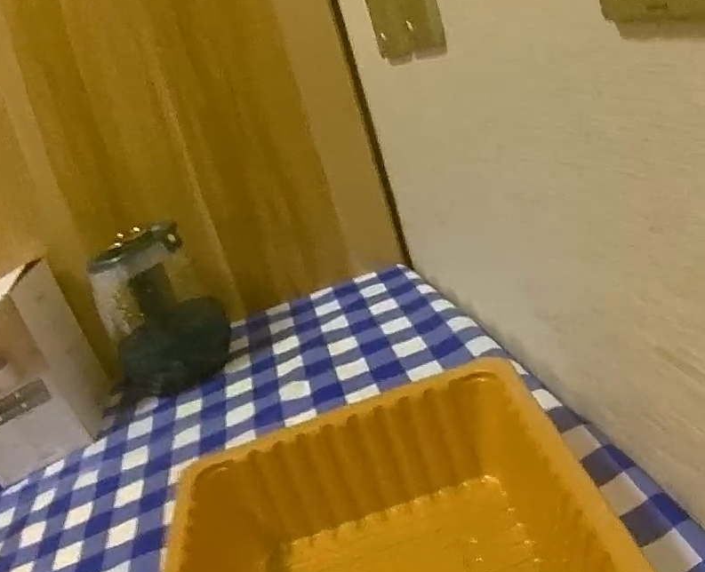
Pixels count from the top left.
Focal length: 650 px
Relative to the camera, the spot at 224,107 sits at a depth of 72.1 cm.
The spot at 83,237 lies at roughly 72.2 cm from the camera.
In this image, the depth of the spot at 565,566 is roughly 27.3 cm.
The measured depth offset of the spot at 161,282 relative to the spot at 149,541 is 20.2 cm.
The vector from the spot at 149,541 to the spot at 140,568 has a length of 2.9 cm.
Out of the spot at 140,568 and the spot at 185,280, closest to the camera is the spot at 140,568.
